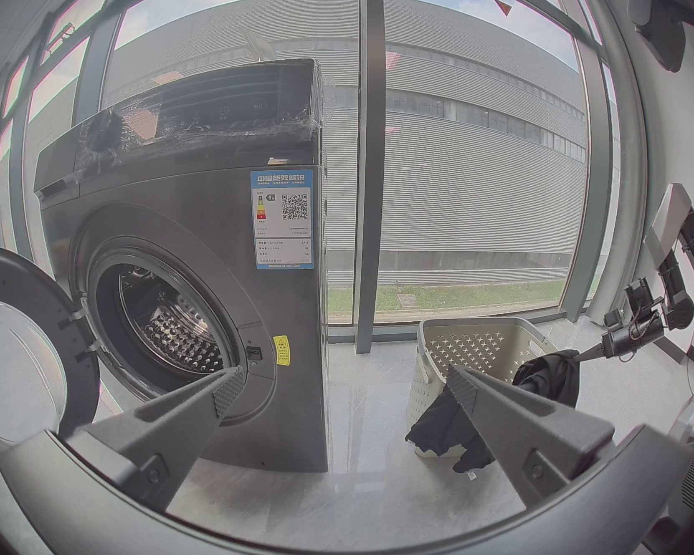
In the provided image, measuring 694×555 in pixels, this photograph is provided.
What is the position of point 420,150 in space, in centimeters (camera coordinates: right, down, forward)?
(30.4, -51.1, 76.6)

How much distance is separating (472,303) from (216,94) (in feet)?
4.208

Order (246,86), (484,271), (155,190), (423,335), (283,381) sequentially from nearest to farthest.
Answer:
(246,86), (155,190), (283,381), (423,335), (484,271)

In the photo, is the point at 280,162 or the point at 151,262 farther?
the point at 151,262

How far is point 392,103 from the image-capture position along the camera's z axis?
681 mm

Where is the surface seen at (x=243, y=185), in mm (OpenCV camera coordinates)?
(-110, -96, 202)

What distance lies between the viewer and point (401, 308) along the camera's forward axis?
105.6 cm

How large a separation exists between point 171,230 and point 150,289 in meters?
0.495

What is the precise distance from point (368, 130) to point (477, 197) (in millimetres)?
588

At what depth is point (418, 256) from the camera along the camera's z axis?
959 millimetres

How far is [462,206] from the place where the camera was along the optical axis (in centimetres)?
87.2

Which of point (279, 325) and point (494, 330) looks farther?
point (494, 330)

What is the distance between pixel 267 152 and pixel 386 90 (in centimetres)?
79.9

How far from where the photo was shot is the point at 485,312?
1110mm

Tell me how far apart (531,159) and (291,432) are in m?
1.421

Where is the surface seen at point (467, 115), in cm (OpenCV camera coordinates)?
(52.2, -67.9, 70.3)

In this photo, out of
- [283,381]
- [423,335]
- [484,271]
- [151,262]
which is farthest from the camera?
[484,271]

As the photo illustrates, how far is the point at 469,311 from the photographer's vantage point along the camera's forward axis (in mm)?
1098

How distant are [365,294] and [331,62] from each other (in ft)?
3.099

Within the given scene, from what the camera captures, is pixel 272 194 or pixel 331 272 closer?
pixel 272 194

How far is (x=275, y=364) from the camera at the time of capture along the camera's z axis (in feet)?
0.988

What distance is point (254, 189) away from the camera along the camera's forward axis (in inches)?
8.04

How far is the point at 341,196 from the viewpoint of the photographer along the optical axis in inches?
32.11
